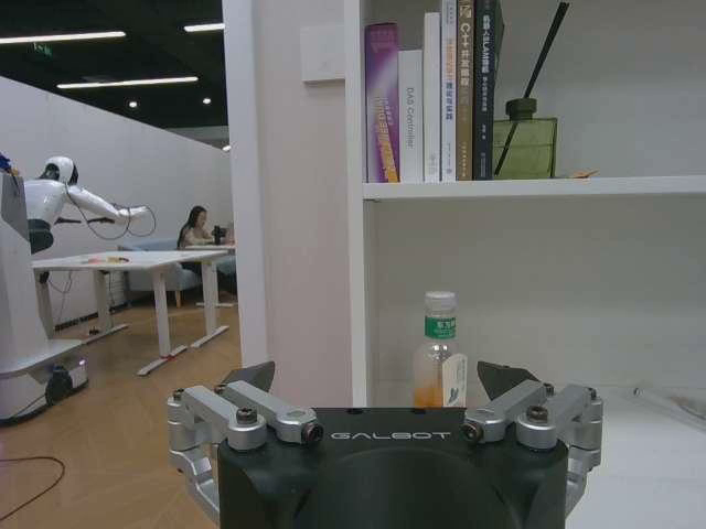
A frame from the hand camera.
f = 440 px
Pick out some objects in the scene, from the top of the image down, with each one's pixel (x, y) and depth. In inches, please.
1. book: [466, 21]; 20.8 in
2. book: [449, 24]; 21.0 in
3. book: [431, 28]; 21.0 in
4. white box: [322, 46]; 29.1 in
5. book: [382, 47]; 21.7 in
6. book: [409, 62]; 21.6 in
7. green glass diffuser bottle: [531, 153]; 23.7 in
8. book: [481, 172]; 21.8 in
9. white table: [156, 262]; 123.7 in
10. blue sofa: [179, 280]; 197.9 in
11. clear plastic bottle: [440, 370]; 21.8 in
12. white table: [651, 474]; 19.5 in

